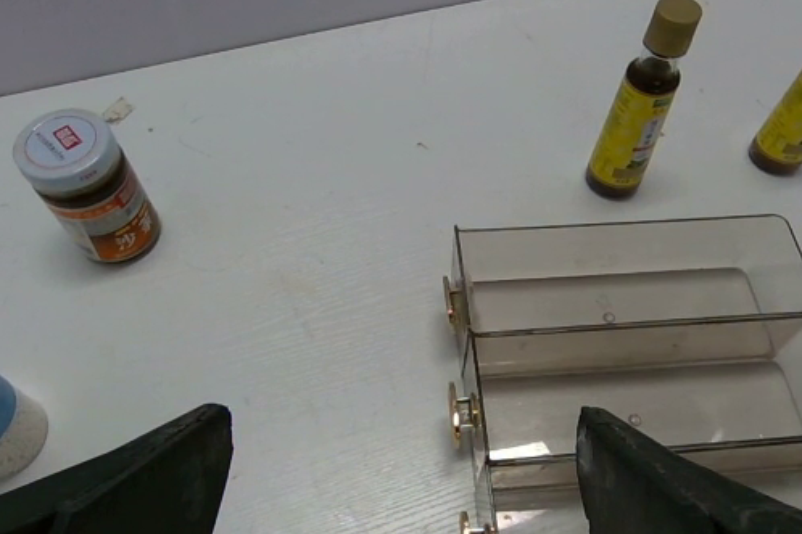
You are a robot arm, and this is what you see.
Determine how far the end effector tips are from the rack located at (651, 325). About 0.28 m.
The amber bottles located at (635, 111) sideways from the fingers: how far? Right: 0.15 m.
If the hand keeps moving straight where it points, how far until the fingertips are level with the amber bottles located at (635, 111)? About 0.32 m.
